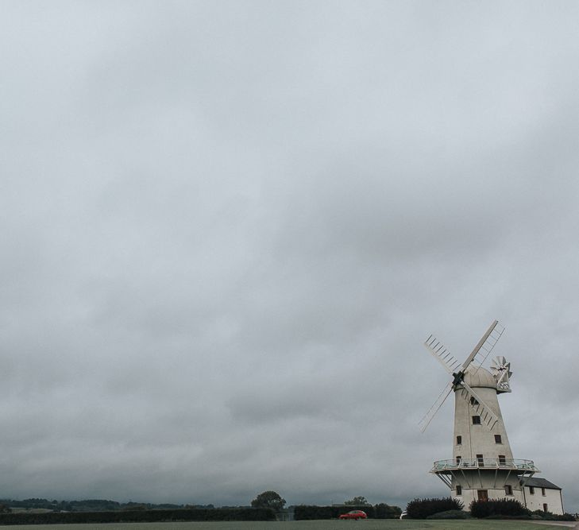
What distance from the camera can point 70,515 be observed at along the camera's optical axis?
58375 millimetres

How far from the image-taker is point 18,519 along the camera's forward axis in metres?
58.9

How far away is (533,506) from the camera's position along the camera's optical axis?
208 feet

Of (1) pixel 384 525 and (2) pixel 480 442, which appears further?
(2) pixel 480 442

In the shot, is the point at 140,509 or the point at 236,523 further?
the point at 140,509

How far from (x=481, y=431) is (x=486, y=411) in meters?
2.28

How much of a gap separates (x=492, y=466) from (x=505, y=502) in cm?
758

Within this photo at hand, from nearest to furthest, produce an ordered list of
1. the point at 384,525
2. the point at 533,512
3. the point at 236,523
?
1. the point at 384,525
2. the point at 236,523
3. the point at 533,512

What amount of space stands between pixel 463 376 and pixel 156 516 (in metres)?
36.4

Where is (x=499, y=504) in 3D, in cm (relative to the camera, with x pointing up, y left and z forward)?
(-2118, -1865, 5084)

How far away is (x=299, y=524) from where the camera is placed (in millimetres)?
44250

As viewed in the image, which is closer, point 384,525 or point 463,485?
point 384,525

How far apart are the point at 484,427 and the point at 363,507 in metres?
15.8

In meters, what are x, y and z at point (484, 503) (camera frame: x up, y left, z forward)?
(-21.40, -17.55, 51.53)

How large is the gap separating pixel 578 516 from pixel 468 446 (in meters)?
16.3

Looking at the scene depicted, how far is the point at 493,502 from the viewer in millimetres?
51281

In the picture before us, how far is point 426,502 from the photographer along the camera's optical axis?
55.2 meters

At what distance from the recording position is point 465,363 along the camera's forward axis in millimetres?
67000

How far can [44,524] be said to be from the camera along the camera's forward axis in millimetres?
53781

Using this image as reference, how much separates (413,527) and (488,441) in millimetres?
30224

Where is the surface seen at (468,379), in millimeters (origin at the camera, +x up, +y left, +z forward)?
(-12981, -20374, 65125)

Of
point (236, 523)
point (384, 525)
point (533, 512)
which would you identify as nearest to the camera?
point (384, 525)

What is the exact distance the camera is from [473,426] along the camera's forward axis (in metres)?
62.3
